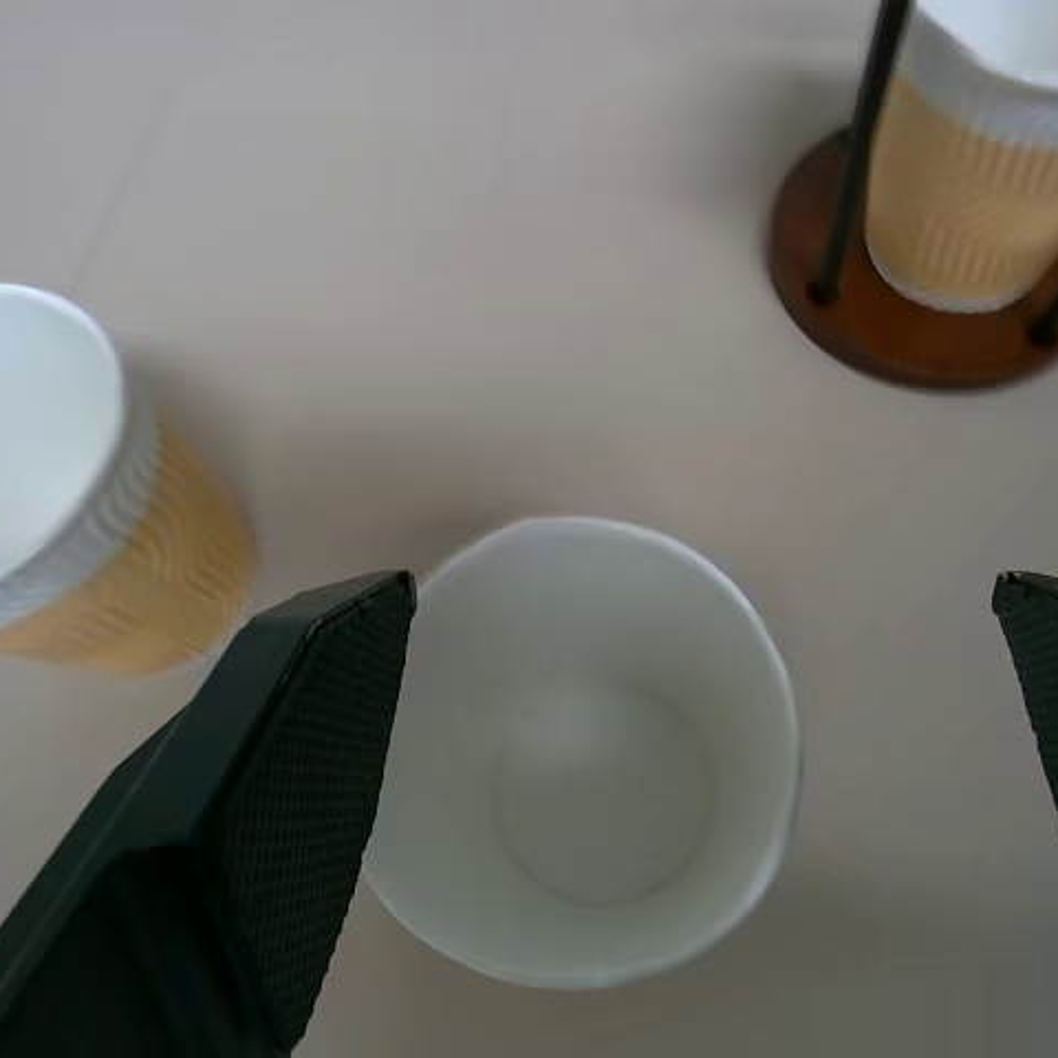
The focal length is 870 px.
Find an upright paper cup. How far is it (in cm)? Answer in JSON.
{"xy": [580, 743], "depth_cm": 22.2}
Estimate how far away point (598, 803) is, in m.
0.216
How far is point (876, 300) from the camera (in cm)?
26.1
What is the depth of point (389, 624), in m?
0.095
